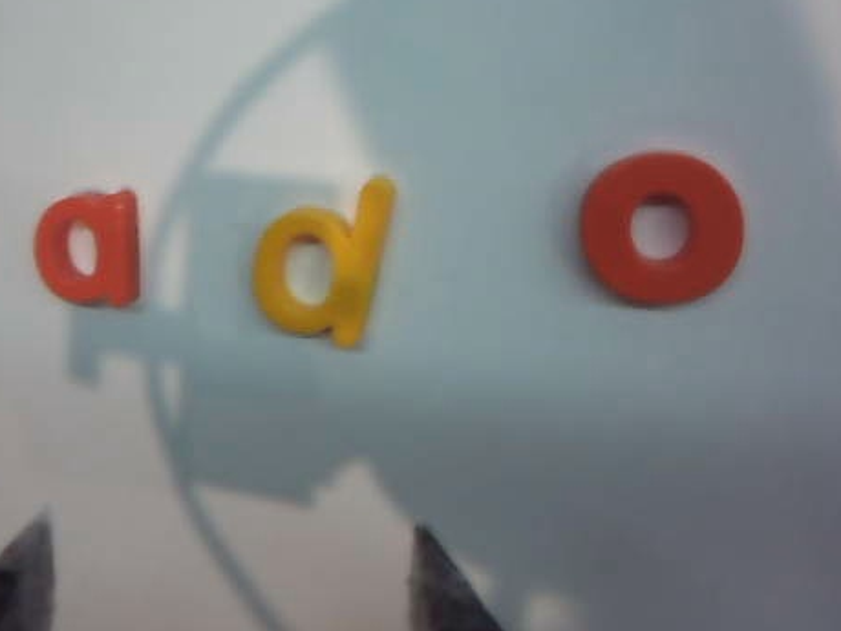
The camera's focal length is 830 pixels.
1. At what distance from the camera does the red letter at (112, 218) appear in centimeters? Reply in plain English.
Maybe 16.0 cm.
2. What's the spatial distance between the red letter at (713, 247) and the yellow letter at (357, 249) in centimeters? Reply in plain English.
Straight line: 5.7 cm.
